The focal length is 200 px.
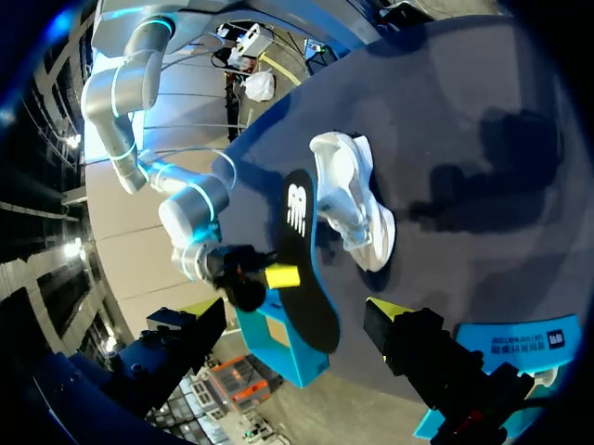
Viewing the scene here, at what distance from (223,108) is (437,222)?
8.782 ft

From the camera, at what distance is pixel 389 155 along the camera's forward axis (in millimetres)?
338

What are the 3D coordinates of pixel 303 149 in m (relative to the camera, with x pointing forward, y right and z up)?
(0.502, 0.021, 0.210)

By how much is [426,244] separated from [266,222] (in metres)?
0.516

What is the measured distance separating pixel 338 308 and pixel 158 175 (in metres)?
0.649

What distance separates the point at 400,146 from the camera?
0.316 meters

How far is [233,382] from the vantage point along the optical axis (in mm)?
2231

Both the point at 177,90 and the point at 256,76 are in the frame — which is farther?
the point at 177,90

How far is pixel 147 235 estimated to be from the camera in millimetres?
1685

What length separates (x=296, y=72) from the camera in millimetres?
1356

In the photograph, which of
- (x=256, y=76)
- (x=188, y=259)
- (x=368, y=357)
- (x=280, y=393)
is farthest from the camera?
(x=280, y=393)

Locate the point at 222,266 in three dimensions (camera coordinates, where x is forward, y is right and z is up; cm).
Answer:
(26.5, -10.5, -5.7)

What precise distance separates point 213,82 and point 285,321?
283.7cm

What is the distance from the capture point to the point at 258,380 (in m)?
2.347

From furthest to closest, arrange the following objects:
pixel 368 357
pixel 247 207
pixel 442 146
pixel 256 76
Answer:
pixel 256 76 > pixel 247 207 > pixel 368 357 > pixel 442 146

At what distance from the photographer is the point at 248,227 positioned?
798mm

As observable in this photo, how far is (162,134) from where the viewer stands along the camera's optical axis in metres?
1.597

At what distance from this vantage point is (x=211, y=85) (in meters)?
1.921

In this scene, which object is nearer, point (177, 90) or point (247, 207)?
point (247, 207)

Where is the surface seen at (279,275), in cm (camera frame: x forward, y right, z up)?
(23.2, -1.9, -5.9)

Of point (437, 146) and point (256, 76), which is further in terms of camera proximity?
point (256, 76)

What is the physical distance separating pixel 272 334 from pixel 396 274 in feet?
2.273

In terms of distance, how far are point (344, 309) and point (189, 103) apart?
8.457 ft
